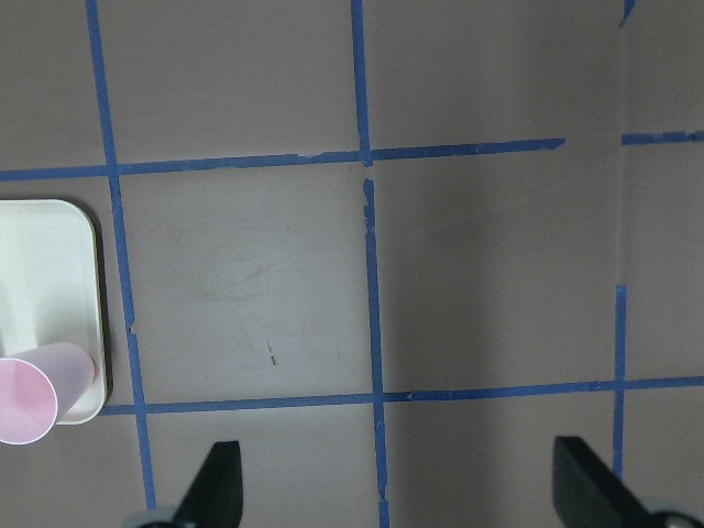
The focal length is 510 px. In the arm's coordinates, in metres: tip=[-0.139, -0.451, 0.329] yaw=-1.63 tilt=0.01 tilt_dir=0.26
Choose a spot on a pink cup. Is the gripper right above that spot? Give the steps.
Pink cup: at (25, 395)
Where the gripper would land: (371, 289)
Offset right in the picture ≈ -0.320 m
Offset up in the picture ≈ -0.084 m
Picture right, in the arm's axes = (cos(yaw), sin(yaw)) = (cos(-1.63), sin(-1.63)) = (-0.059, -0.998)
Picture up, in the arm's axes = (-sin(yaw), cos(yaw)) = (0.998, -0.059)
Move = offset right · picture right + offset up · picture up = -0.320 · (-0.059, -0.998) + (-0.084) · (0.998, -0.059) = (-0.065, 0.324) m
Goal = tip + move = (-0.139, -0.451) + (-0.065, 0.324) = (-0.204, -0.127) m
Length of the move = √((-0.065)² + 0.324²) = 0.330 m
Lined up (within 0.02 m)? 0.330 ≥ 0.02, so no
